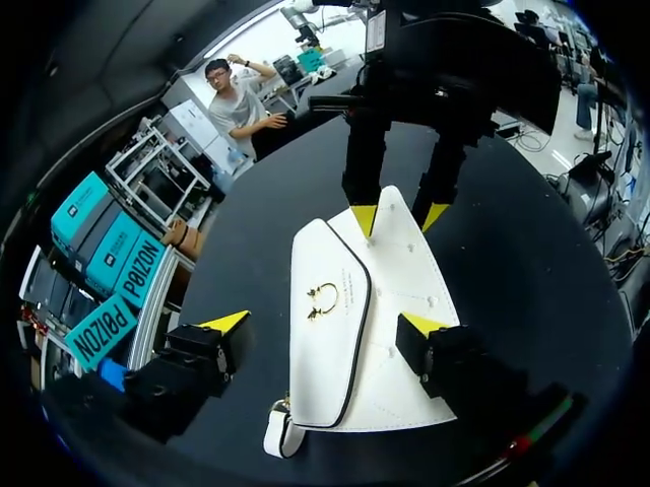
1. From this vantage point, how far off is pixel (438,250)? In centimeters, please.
19.5 centimeters
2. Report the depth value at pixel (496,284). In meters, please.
0.143 meters
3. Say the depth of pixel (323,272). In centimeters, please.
17.7 centimeters
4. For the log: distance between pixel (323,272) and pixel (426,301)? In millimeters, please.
87 millimeters
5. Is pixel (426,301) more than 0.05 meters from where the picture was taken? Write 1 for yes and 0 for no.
1
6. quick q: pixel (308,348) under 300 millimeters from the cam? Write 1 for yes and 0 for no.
1
